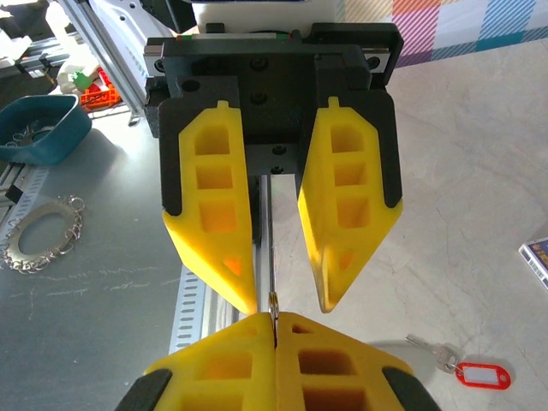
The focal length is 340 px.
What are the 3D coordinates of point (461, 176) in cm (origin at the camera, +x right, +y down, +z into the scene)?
(27.5, -4.3, 47.9)

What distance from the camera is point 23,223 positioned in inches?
24.06

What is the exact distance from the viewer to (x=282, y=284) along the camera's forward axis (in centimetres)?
44.1

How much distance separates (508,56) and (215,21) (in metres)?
0.683

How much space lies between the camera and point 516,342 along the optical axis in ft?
1.136

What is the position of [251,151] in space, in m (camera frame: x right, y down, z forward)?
(-0.008, -0.025, 0.153)

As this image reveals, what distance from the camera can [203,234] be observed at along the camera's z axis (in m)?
0.099

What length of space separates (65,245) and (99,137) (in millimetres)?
282

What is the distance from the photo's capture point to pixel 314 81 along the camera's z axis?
118 mm

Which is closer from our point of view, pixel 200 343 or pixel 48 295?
pixel 200 343

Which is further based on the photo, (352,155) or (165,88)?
(165,88)

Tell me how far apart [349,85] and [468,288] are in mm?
366

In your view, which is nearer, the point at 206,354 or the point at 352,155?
the point at 206,354

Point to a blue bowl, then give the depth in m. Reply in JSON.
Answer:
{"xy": [38, 128], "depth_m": 0.821}

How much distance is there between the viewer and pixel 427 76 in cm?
62.5

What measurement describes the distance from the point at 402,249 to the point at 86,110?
2.576ft

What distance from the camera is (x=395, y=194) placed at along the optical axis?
0.106 m

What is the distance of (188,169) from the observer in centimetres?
10.2
